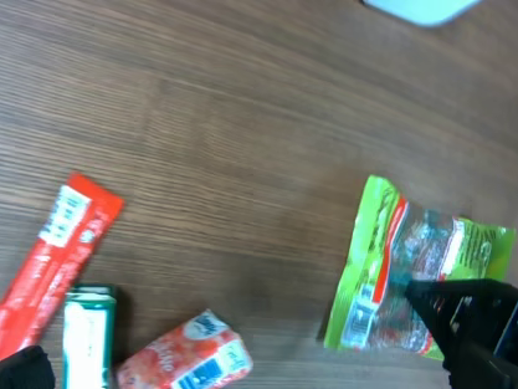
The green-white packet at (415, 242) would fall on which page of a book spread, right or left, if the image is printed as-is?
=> Right
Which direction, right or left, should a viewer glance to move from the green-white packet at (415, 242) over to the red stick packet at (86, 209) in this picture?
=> Left
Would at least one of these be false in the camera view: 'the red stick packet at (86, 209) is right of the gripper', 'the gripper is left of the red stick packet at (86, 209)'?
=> Yes
